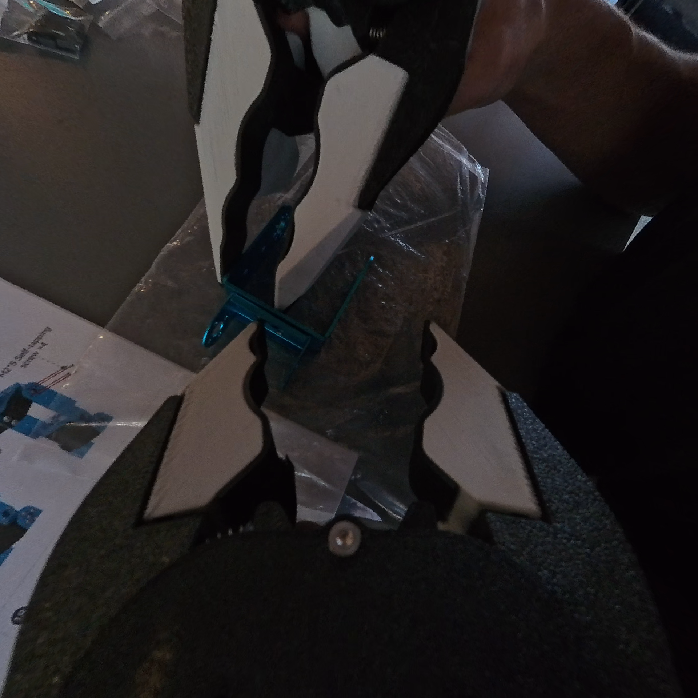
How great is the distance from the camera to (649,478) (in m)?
0.138

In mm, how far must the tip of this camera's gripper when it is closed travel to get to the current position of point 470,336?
92

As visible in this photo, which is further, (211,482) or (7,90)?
(7,90)

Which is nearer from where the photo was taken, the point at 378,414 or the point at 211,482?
the point at 211,482

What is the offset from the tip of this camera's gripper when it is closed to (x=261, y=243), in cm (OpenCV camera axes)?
(-4.6, -4.1, 0.1)

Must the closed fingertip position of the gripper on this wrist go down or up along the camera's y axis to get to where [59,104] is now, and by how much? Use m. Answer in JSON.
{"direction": "up", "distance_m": 0.123}

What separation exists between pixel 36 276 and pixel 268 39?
0.144 meters

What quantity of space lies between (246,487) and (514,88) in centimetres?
26.7

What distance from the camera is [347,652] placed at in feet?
0.130

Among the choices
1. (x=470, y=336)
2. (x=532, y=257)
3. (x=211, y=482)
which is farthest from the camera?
(x=532, y=257)

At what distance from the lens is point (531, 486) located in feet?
0.209

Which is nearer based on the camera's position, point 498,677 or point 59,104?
point 498,677

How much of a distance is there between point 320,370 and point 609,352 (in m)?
0.171

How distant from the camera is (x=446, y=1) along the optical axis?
0.266 ft

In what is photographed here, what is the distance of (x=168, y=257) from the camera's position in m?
0.157

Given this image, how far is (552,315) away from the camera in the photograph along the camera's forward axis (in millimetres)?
222

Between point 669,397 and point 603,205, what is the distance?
238 mm

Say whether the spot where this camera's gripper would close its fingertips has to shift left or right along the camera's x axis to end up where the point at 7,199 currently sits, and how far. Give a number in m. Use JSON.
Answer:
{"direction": "left", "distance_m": 0.167}

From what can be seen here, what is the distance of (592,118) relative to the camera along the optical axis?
0.667 feet

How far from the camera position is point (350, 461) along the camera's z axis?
15.2 centimetres

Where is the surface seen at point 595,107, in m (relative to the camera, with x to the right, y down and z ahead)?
(0.167, -0.163, 0.198)

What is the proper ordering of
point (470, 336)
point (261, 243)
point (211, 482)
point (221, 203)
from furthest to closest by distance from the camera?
point (470, 336) → point (261, 243) → point (221, 203) → point (211, 482)

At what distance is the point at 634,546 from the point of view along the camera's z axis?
13.9 centimetres

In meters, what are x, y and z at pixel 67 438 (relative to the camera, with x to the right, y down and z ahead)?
(-0.118, 0.038, 0.123)

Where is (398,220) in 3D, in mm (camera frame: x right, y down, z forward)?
(35, -91, 208)

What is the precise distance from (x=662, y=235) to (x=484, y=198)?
0.115 metres

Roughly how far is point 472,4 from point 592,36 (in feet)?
0.527
